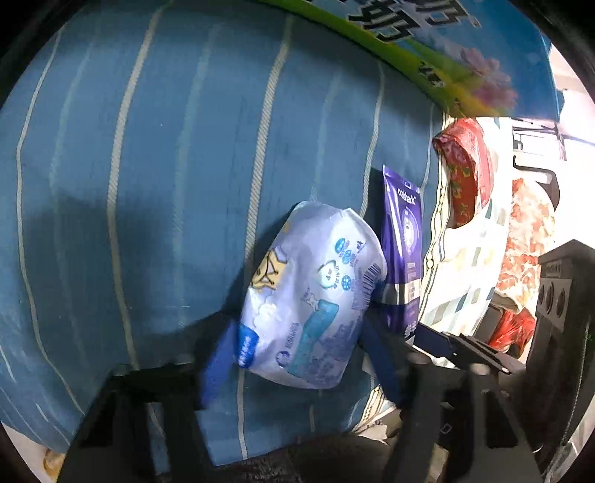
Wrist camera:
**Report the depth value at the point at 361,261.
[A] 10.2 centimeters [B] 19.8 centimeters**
[A] 10.2 centimeters

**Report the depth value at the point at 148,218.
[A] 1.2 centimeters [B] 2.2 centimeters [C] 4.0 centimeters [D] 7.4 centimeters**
[D] 7.4 centimeters

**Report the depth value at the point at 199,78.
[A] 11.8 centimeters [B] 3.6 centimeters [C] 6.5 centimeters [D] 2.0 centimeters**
[C] 6.5 centimeters

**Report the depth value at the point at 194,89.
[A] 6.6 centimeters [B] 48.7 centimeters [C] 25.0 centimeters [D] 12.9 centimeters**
[A] 6.6 centimeters

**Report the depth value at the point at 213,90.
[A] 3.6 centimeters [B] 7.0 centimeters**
[B] 7.0 centimeters

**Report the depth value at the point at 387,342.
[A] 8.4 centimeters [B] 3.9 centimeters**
[A] 8.4 centimeters

